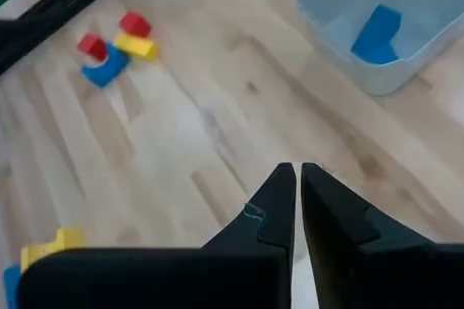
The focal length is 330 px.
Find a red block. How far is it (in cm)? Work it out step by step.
Position in the image: (134, 23)
Edge pixels: (125, 15), (146, 36)
Size in the image = √((146 - 125)² + (36 - 15)²) = 30 px
Actual size ≈ 4.3 cm
Depth = focal length · actual size / size in the image = 330 · 4.3 / 30 = 47.3 cm
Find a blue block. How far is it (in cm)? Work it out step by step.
Position in the image: (102, 73)
Edge pixels: (90, 80), (120, 51)
Size in the image = √((120 - 90)² + (80 - 51)²) = 42 px
Actual size ≈ 6.0 cm
Depth = focal length · actual size / size in the image = 330 · 6.0 / 42 = 47.1 cm
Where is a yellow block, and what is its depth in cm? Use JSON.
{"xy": [141, 47], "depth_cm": 48.6}
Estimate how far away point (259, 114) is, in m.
0.405
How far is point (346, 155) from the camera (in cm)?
35.6
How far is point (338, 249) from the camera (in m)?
0.070
